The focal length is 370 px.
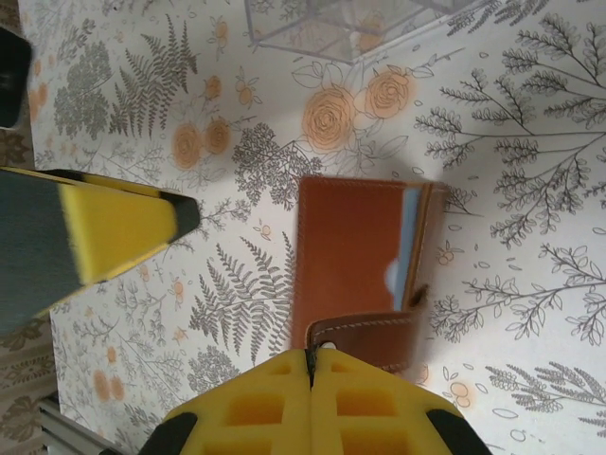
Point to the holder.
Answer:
(352, 251)

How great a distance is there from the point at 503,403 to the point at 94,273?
7.83 inches

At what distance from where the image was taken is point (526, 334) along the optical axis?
17.9 cm

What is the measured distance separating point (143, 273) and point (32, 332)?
1.200ft

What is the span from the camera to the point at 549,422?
0.577 ft

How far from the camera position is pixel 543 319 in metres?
0.174

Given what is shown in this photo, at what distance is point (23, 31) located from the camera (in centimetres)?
52.8

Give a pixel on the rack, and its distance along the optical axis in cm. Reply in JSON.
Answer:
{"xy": [350, 24], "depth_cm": 22.3}

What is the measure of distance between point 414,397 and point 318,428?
0.062 feet

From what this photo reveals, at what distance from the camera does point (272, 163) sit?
267mm

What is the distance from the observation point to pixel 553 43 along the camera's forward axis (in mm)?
165

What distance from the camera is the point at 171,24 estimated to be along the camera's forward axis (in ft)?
1.067

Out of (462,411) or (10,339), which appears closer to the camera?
(462,411)

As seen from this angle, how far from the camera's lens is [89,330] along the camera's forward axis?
1.519 ft

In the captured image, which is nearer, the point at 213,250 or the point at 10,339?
the point at 213,250

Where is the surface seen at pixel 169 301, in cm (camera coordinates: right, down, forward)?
(-13.1, 7.2, 35.4)

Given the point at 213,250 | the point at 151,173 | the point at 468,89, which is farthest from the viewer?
the point at 151,173

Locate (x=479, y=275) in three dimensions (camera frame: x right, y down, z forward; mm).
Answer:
(90, 25, 190)

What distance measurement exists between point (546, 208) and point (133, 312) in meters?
0.388
